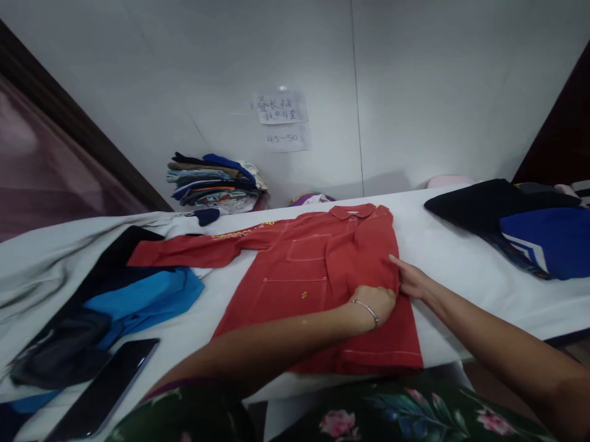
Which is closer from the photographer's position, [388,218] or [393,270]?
[393,270]

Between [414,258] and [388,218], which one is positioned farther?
[388,218]

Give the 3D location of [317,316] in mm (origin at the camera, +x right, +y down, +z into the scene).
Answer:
(34, 190, 286)

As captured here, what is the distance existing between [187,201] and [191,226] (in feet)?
2.083

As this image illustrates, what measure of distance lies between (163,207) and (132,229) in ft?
4.673

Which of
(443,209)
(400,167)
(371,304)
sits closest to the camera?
(371,304)

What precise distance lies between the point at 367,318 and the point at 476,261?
1.362 ft

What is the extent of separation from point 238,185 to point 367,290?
1119 millimetres

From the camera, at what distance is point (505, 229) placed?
16.30 inches

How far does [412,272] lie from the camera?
363 mm

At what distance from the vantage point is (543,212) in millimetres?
376

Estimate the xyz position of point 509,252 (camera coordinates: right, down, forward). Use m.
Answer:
(0.588, 0.117, 0.409)

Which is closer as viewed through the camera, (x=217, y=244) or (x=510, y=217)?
(x=510, y=217)

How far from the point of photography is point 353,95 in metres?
1.139

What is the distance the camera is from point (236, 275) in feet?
2.046

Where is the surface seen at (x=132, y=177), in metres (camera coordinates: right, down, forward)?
(-1.200, -0.442, 1.787)

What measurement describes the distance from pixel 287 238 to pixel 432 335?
0.531 m

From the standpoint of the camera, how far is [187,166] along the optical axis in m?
1.247

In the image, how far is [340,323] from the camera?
10.86 inches

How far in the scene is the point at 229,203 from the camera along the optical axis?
1283 mm

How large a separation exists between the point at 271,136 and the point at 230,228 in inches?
36.16

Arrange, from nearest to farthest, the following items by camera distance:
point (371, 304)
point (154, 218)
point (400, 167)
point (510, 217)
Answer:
point (371, 304) → point (510, 217) → point (154, 218) → point (400, 167)

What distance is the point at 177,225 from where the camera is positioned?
2.507 ft
